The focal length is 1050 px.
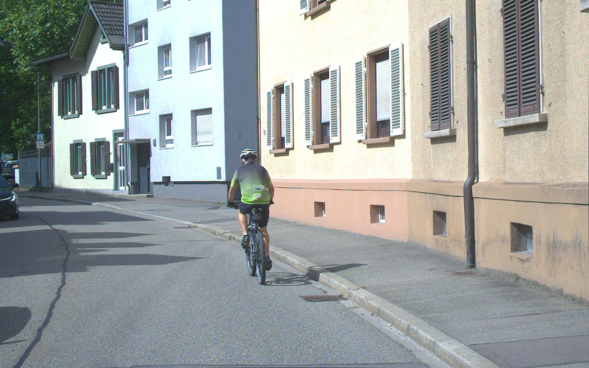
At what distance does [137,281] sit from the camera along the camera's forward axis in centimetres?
1390

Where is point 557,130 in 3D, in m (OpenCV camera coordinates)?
(2.72, -0.51, 10.79)

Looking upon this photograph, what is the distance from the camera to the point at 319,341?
9260 millimetres

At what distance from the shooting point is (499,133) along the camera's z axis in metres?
12.8

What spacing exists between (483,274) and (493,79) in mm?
2393

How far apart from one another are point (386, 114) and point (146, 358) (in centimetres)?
1126

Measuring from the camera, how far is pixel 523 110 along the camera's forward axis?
1170 centimetres

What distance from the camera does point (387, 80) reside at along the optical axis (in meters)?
18.9

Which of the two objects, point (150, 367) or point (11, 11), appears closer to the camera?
point (150, 367)

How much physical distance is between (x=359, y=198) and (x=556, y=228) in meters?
9.45

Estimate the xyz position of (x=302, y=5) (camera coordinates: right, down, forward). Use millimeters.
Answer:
(218, -3966, 24037)

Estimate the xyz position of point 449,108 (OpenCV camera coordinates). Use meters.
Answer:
(2.24, -1.02, 14.96)

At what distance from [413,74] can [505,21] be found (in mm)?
4865

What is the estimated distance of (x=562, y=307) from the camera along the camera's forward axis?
9835 mm

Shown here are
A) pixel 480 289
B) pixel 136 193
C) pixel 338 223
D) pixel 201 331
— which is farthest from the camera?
pixel 136 193

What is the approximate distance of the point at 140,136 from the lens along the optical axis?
4580 centimetres

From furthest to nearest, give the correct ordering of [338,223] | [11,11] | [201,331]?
[11,11] → [338,223] → [201,331]

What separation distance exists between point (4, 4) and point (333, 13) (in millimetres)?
54703

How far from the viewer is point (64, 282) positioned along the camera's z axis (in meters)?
13.7

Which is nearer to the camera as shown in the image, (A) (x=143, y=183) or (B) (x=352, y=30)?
(B) (x=352, y=30)

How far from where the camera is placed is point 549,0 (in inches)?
429

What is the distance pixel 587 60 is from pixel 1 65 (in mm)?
61916

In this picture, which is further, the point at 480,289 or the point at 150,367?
the point at 480,289
